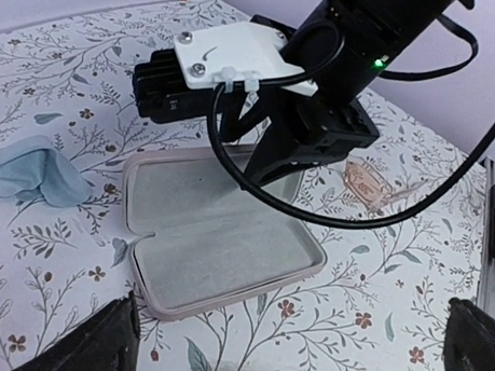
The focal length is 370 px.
> how far should the hand go to the side and up or down to be in front of the floral table cover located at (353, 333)
Answer in cm. Reply in plain English.
5.4 centimeters right and 18.4 centimeters down.
> How far ahead, along the approach direction, is the floral table cover from the gripper fingers? Answer in cm. Reply in plain English.
Estimated 12.1 centimeters.
> What's the sideways correction so the jaws line up with the pale blue cloth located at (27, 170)? Answer in cm. Reply in plain English.
Around 22.5 centimeters left.
> how far is the hand from the case at the finger tips
Answer in cm. Reply in plain English.
Estimated at 21.8 centimeters.
